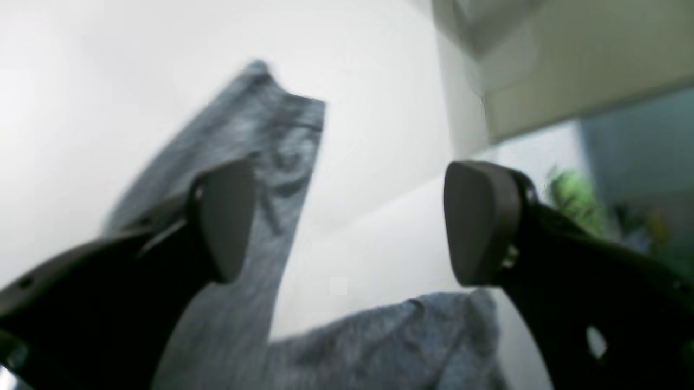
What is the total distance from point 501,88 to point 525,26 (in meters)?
0.109

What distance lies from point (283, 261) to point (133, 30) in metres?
0.182

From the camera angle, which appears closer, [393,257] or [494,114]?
[393,257]

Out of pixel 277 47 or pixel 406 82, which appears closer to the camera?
pixel 277 47

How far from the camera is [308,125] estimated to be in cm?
26.2

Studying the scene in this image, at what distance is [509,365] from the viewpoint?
1.226ft

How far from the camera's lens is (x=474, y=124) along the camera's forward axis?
19.43 inches

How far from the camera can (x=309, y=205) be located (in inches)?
9.64

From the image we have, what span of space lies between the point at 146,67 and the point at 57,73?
0.145 feet

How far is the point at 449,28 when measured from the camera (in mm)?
524

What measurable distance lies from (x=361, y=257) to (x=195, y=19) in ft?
0.750

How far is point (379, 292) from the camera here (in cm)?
26.9

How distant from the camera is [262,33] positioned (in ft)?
0.828

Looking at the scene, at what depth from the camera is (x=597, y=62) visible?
442mm

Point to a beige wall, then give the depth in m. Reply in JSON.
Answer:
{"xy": [569, 59], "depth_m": 0.470}

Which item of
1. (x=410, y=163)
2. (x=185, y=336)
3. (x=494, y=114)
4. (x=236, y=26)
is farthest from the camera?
(x=494, y=114)

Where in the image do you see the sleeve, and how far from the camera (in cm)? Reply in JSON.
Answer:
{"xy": [260, 141], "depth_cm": 23.1}

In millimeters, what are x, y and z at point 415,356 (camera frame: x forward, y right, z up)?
(273, 58, -147)

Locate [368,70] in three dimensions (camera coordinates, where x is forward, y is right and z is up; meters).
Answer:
(0.340, 0.018, 0.148)
